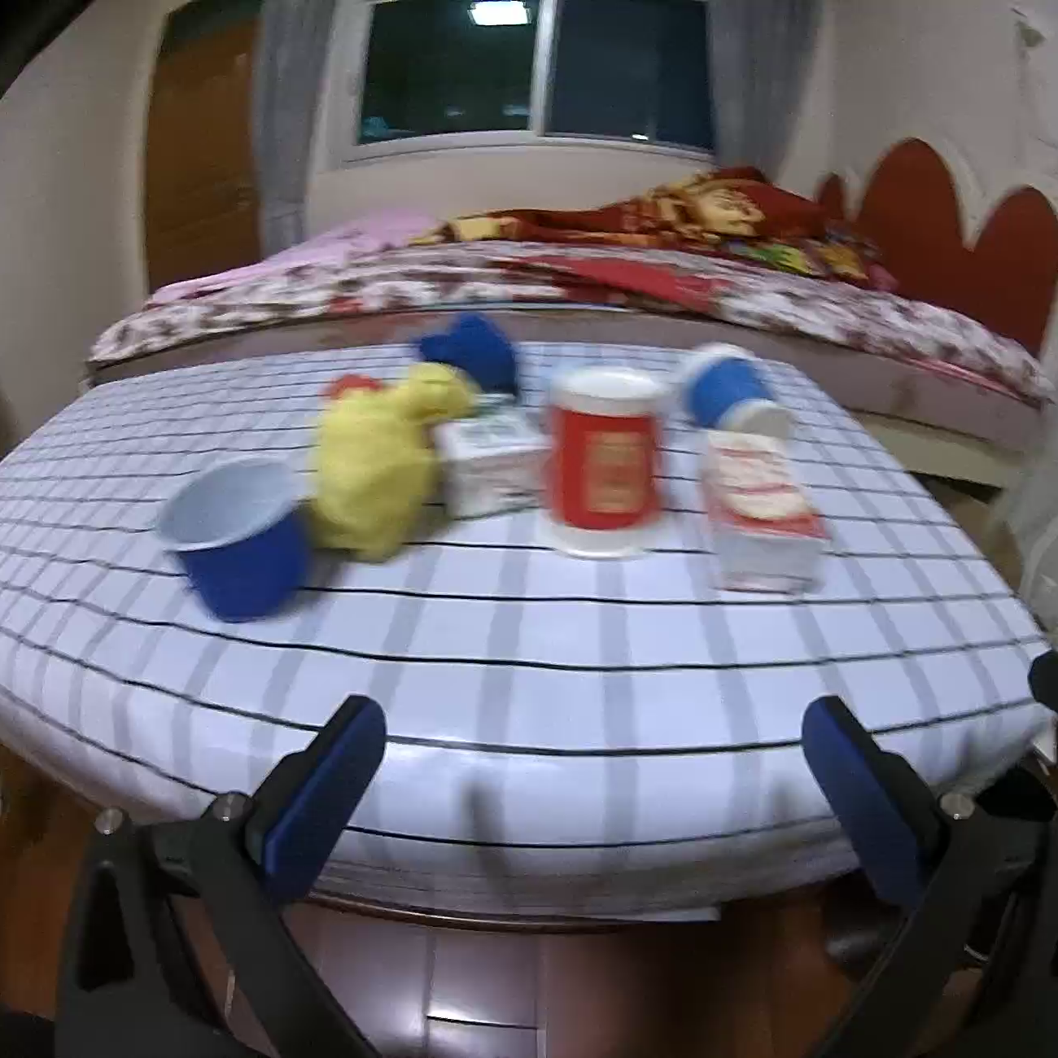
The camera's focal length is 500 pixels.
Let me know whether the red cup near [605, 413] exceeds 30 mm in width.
Yes.

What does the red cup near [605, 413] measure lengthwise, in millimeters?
93 mm.

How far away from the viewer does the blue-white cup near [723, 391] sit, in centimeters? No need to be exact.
32 cm.

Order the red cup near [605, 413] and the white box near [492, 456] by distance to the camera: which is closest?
The red cup.

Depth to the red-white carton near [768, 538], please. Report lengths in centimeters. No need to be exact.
21 cm.

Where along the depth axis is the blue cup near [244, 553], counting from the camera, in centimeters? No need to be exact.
17 cm.

